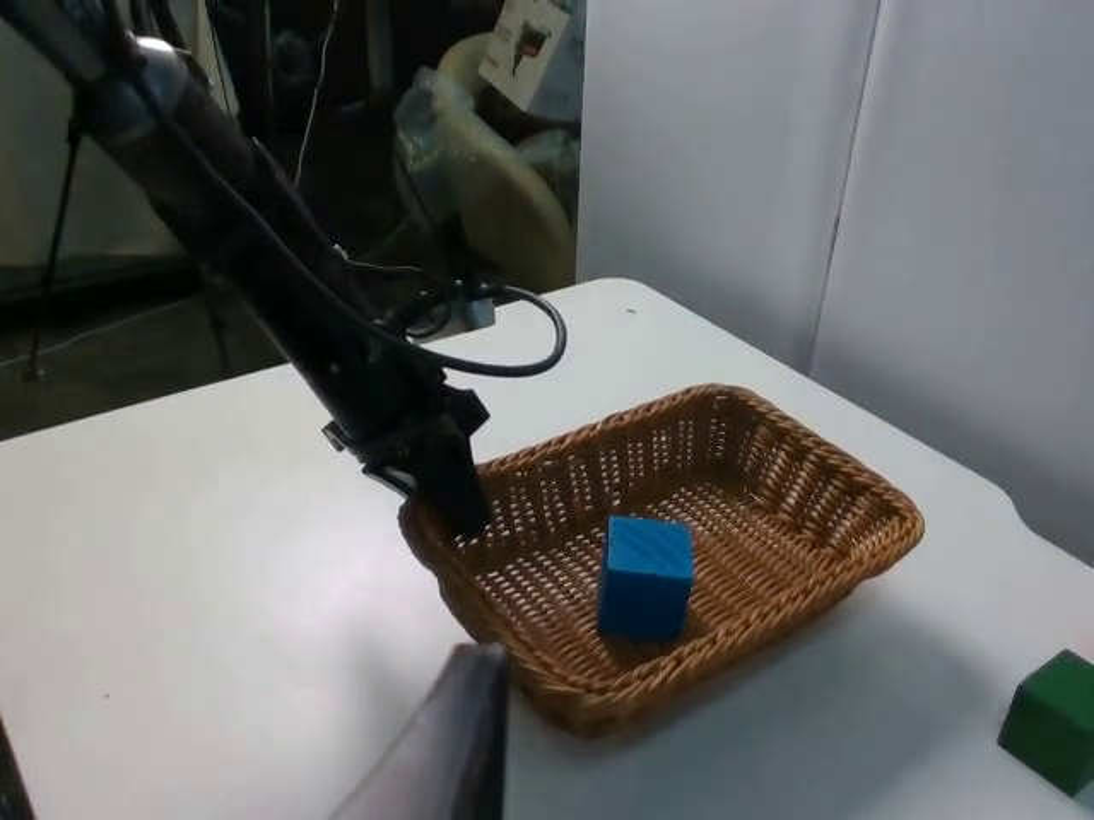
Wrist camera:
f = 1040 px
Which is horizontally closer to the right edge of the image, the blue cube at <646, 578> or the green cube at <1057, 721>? the green cube
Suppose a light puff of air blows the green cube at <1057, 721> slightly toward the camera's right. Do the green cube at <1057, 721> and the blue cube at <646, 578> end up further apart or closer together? further apart
